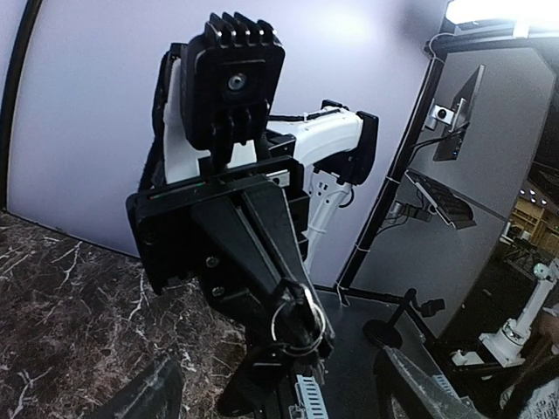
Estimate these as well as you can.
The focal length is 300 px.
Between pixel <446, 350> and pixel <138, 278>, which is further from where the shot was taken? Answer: pixel <446, 350>
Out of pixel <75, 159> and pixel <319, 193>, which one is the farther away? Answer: pixel <75, 159>
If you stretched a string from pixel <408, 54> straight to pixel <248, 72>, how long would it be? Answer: 71cm
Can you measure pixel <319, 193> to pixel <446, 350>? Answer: 62cm
